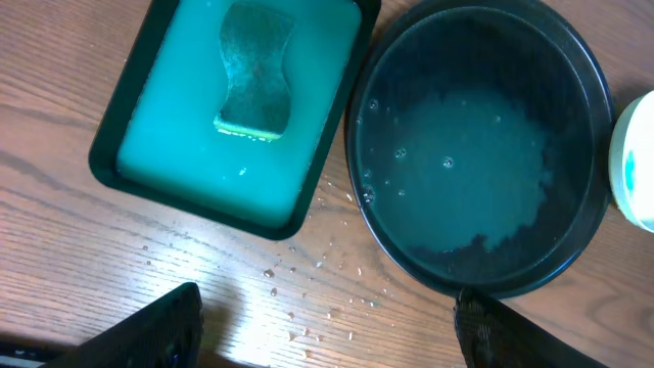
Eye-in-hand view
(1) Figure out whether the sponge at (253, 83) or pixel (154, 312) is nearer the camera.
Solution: Pixel (154, 312).
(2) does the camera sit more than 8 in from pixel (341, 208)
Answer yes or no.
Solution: Yes.
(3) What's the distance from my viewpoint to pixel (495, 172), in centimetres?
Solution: Approximately 40.1 cm.
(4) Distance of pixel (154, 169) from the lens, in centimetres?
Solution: Approximately 31.1 cm.
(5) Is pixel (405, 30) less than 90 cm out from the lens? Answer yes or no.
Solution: Yes.
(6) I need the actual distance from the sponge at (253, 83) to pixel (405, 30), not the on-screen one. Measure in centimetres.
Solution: Approximately 18.1 cm.
